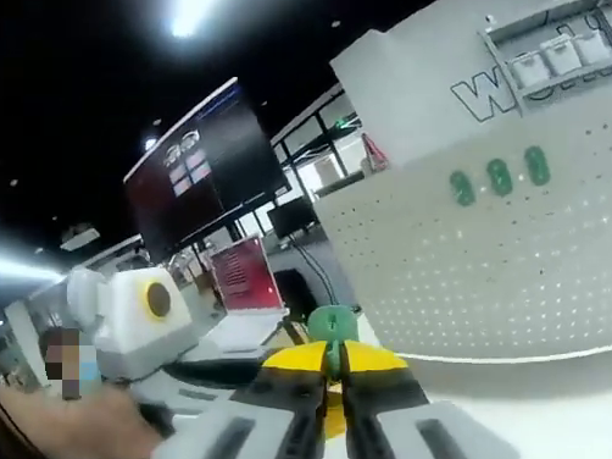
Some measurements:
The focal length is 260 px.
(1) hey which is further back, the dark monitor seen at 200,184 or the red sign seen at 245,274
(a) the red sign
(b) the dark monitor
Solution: a
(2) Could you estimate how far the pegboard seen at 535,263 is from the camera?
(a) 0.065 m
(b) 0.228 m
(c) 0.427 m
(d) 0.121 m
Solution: b
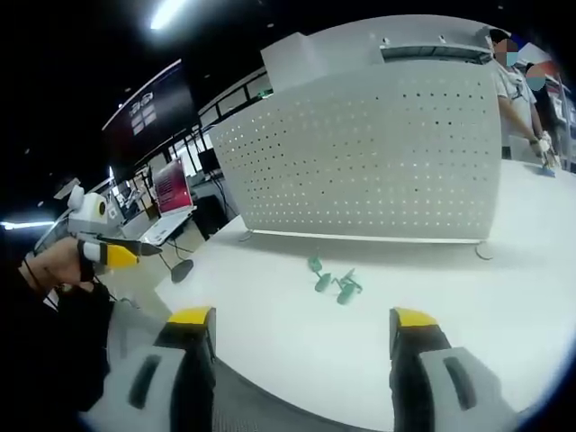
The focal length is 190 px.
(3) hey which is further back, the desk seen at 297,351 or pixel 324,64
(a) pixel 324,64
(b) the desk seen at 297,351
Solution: a
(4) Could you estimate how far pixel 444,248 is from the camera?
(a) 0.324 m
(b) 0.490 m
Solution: a
